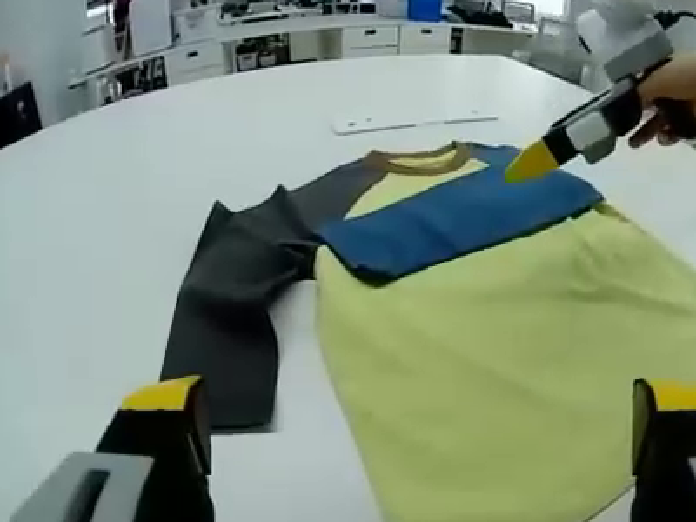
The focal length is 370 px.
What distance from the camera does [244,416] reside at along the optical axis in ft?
0.687

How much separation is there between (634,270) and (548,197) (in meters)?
0.131

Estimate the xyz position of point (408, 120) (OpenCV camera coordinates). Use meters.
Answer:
(0.093, -0.228, 0.563)

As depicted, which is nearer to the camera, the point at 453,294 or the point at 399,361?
the point at 399,361

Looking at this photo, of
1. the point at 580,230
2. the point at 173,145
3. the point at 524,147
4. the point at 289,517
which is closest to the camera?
the point at 289,517

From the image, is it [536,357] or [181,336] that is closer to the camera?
[536,357]

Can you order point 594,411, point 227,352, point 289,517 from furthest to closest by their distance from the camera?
point 227,352 → point 594,411 → point 289,517

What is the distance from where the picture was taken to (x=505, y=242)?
1.023ft

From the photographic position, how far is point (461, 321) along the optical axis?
251 millimetres

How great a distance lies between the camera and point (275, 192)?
40.0 cm

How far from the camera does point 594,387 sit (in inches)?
7.68

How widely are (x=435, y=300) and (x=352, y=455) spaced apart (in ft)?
0.430

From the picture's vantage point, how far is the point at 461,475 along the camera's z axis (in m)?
0.171

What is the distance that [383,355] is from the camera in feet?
0.778

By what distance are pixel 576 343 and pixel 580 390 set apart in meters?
0.040

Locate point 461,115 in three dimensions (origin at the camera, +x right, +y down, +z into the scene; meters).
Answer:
(0.193, -0.253, 0.581)

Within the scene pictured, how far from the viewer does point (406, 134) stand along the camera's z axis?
520 mm

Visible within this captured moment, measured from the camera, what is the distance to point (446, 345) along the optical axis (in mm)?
238

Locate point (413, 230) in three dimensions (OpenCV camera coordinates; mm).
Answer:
(58, -27, 326)

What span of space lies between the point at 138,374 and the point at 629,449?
33.5 centimetres

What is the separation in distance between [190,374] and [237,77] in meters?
0.905

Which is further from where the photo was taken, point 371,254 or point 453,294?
point 371,254
